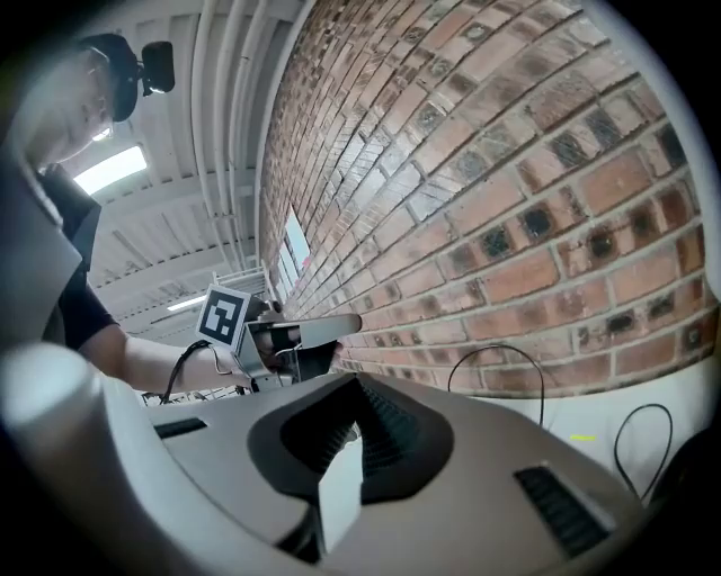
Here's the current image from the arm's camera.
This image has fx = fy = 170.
Operator: Which object has the greater depth, the spot at (328, 257) or the spot at (350, 197)?
Robot: the spot at (328, 257)
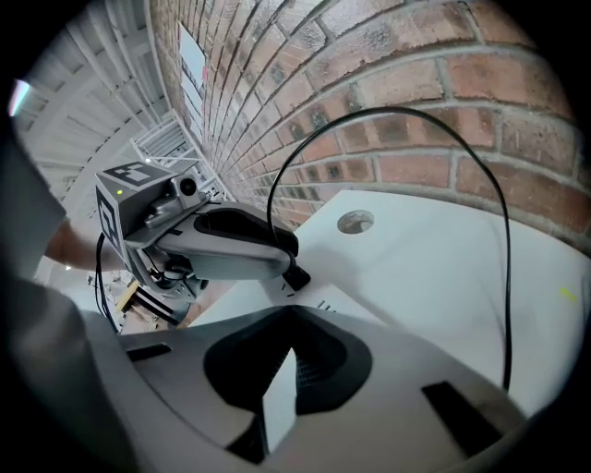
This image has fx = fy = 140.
Operator: Which object has the greater depth, the spot at (254, 190) or the spot at (217, 235)?
Robot: the spot at (254, 190)
